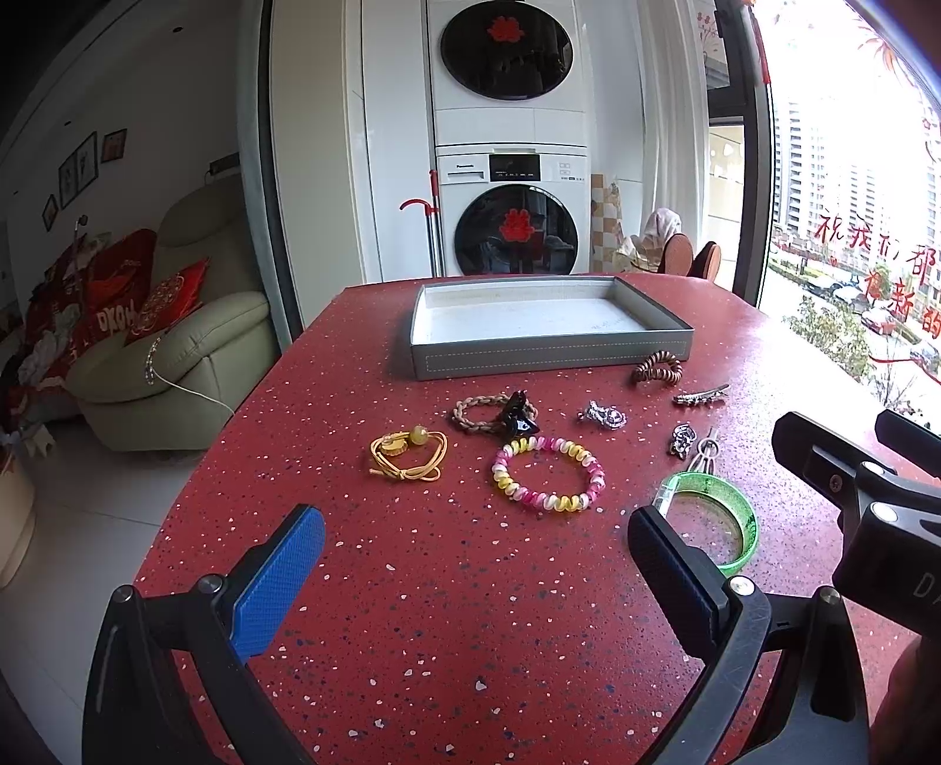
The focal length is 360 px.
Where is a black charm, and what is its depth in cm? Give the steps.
Location: (514, 418)
Edge pixels: (508, 399), (523, 436)
Apparent size = √((523 − 508)² + (436 − 399)²) = 40 px
Actual size ≈ 2.8 cm
Depth = focal length × actual size ÷ apparent size = 360 × 2.8 ÷ 40 = 25.2 cm
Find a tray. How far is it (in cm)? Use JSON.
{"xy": [475, 328], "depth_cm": 43.1}
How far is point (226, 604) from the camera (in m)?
0.06
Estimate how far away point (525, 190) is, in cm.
123.3
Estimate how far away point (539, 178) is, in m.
1.20
